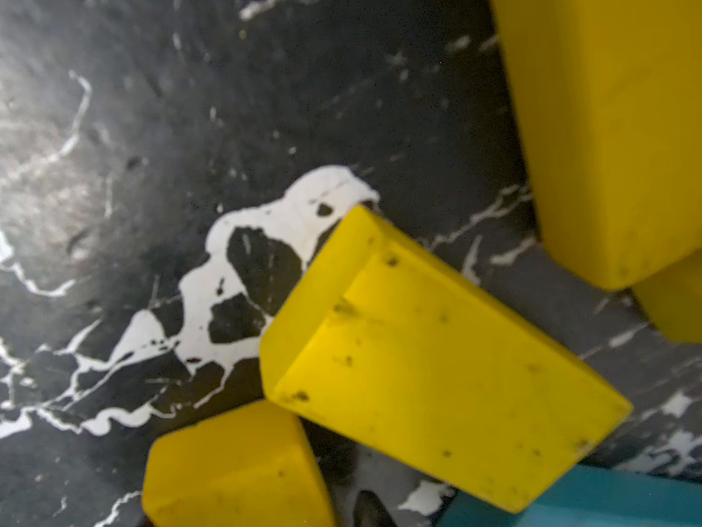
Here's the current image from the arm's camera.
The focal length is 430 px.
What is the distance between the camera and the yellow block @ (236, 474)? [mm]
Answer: 69
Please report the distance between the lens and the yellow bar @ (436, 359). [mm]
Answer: 67
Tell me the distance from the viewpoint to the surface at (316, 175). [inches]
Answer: 2.6
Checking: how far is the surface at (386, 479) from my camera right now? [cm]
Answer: 10.1
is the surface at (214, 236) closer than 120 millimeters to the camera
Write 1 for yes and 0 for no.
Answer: 1
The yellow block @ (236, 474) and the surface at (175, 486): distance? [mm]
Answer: 12
